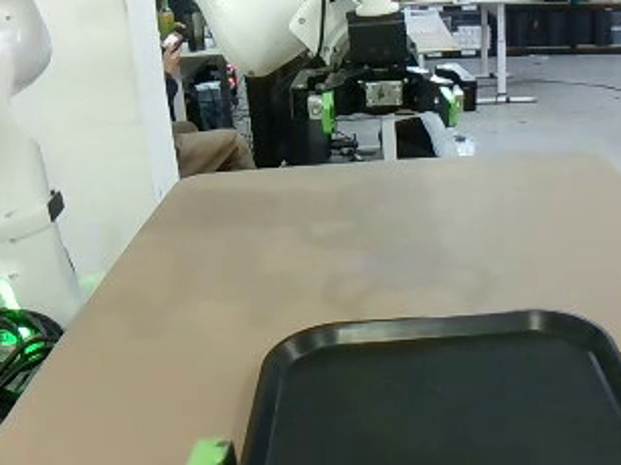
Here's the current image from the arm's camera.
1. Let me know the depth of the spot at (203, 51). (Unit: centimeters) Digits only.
286.4
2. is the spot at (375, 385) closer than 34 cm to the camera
Nope.
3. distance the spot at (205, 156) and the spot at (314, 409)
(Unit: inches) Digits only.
86.5
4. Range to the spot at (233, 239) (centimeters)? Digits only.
79.0
